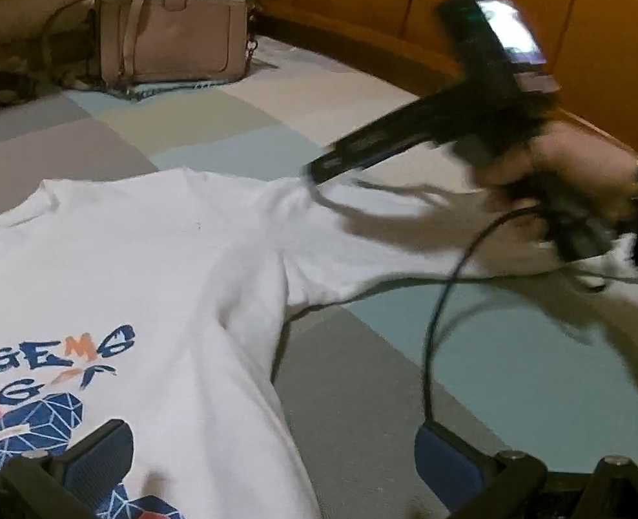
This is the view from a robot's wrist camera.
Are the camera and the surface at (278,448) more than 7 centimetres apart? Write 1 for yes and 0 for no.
1
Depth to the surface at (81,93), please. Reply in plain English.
By my estimate, the surface at (81,93) is 52.1 centimetres from the camera.
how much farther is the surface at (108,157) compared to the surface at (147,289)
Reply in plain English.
Seen from the camera, the surface at (108,157) lies further off than the surface at (147,289) by about 13.0 centimetres.
